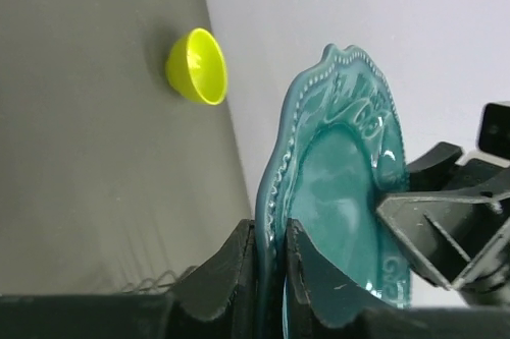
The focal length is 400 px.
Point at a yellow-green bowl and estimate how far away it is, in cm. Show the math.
Location: (207, 75)
Edges: (196, 29), (196, 102)
Span in pixels = 102 - 29 = 73 px
Physical span ~ 10.5 cm
Depth = focal length * physical span / span in pixels = 400 * 10.5 / 73 = 57.5 cm
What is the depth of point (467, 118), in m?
0.682
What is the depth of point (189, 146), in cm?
62.9
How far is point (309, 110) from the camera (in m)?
0.153
